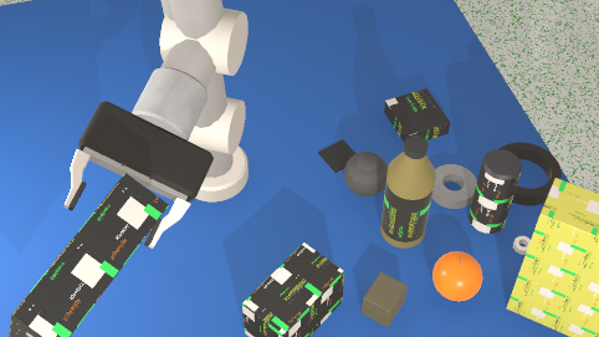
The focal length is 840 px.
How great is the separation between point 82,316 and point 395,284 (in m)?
0.474

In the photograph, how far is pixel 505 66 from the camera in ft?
7.845

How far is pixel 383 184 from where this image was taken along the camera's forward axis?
1232 millimetres

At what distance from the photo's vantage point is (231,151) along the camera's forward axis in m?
1.186

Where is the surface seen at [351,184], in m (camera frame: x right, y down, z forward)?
(0.076, 0.023, 1.233)

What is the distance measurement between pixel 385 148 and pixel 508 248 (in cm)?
24.7

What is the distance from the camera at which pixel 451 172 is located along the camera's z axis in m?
1.272

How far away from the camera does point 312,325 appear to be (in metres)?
1.104

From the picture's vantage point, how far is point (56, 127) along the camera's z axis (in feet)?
4.437

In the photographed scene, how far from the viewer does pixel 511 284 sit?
46.12 inches

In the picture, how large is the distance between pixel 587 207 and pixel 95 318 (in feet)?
2.123

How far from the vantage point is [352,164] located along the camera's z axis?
4.035ft

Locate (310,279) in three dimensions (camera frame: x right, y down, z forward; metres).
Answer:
(0.014, 0.141, 1.084)
